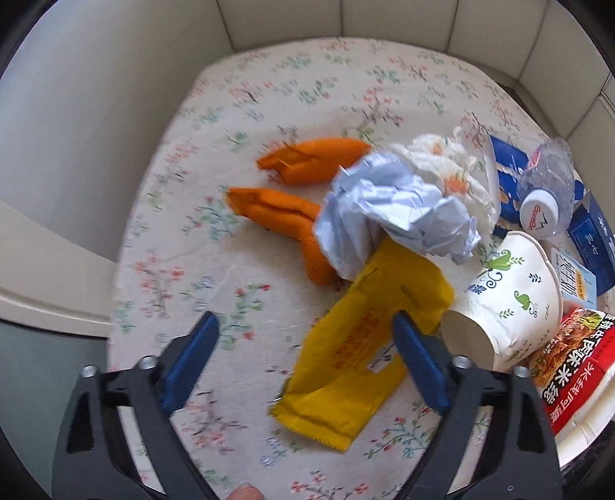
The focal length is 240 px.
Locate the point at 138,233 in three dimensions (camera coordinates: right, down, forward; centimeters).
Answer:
(-15.6, -1.7, 17.8)

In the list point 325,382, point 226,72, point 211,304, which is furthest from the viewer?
point 226,72

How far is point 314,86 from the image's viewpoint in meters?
0.201

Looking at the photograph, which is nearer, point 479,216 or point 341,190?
point 341,190

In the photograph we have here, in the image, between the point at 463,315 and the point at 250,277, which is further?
the point at 250,277

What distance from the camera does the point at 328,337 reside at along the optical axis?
0.111 meters

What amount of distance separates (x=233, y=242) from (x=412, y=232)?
122 mm

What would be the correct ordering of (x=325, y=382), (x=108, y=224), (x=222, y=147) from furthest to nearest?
(x=108, y=224) > (x=222, y=147) > (x=325, y=382)

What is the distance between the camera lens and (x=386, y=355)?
12.3 centimetres

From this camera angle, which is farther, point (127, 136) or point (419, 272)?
point (127, 136)

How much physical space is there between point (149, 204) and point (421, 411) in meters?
0.278

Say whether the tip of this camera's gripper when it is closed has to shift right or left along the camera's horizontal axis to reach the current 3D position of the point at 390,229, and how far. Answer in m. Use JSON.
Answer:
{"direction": "right", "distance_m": 0.035}

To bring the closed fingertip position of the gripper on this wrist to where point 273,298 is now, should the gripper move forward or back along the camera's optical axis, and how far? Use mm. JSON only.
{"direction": "forward", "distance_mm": 20}

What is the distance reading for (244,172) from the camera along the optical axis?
180 millimetres

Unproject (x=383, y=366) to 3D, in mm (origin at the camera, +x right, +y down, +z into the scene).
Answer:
(45, 67, 122)

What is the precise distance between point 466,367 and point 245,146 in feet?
0.693

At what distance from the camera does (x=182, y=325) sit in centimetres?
14.9

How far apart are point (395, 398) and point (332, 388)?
45 millimetres

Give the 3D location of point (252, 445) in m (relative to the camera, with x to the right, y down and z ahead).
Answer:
(-0.038, 0.133, 0.119)

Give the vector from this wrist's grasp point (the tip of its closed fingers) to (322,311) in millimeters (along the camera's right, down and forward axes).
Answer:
(10, 2, 14)

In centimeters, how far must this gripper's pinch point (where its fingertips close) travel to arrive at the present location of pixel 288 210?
6.2

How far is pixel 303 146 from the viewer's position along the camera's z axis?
0.161 m

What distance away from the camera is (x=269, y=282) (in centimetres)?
15.4

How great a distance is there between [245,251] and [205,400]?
0.369 feet

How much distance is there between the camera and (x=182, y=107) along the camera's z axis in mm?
239

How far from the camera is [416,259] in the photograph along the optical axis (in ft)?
0.383

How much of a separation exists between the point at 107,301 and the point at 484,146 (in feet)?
1.336
